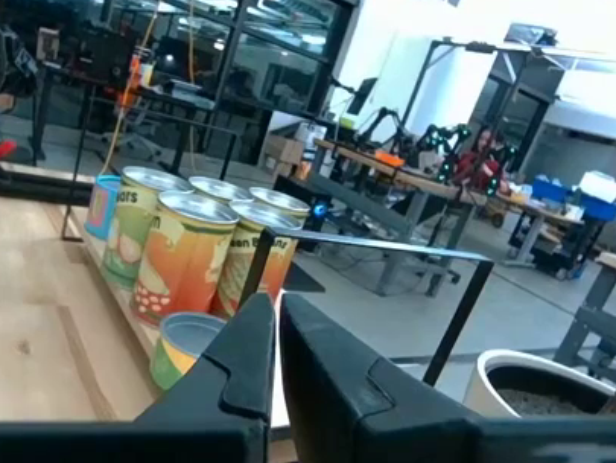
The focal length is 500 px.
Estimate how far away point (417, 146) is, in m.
3.512
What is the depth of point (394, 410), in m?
0.060
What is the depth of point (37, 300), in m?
0.466
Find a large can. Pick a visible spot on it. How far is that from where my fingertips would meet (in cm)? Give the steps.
Where the fingertips would meet: at (285, 323), depth ≈ 10.9 cm
Large can: at (186, 249), depth ≈ 37.3 cm
Ahead = object depth − fingertip depth = 37.3 − 10.9 = 26.4 cm
Right of the fingertips ≈ -4.9 cm
Down from the fingertips ≈ -1.1 cm
Total distance = √(ahead² + right² + down²) = √(26.4² + (-4.9)² + (-1.1)²) = 26.9 cm
